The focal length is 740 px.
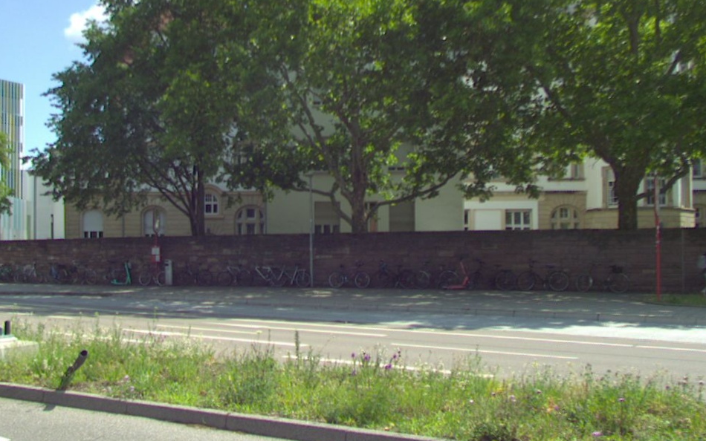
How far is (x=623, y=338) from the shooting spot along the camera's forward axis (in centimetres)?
1587

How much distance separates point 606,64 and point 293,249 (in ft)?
43.3

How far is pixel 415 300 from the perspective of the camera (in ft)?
81.6

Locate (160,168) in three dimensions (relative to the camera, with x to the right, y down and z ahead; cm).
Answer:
(-952, -256, 3572)

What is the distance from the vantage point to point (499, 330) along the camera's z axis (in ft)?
57.5

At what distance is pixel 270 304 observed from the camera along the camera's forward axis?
24.4 m

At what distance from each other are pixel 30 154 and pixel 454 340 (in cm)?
2372

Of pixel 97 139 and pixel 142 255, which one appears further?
pixel 142 255

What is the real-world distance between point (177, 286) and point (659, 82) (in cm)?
1960

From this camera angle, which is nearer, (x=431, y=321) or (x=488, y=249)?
(x=431, y=321)

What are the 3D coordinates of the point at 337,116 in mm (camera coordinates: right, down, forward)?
(-841, -4701, 35110)

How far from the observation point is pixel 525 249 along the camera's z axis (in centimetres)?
2881

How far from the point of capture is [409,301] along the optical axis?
2389cm

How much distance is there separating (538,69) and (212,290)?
14911 millimetres

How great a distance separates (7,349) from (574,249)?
23.7 meters

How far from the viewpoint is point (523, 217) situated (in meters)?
58.1

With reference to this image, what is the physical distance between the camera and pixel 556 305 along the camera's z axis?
72.2 ft

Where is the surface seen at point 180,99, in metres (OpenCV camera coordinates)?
(-5.99, -4.11, 25.34)

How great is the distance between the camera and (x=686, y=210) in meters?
55.5

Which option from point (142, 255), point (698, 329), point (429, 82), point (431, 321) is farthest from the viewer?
point (142, 255)

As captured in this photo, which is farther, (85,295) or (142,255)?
(142,255)

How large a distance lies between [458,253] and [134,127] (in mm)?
13493

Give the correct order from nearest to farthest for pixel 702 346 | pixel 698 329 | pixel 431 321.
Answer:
pixel 702 346 < pixel 698 329 < pixel 431 321
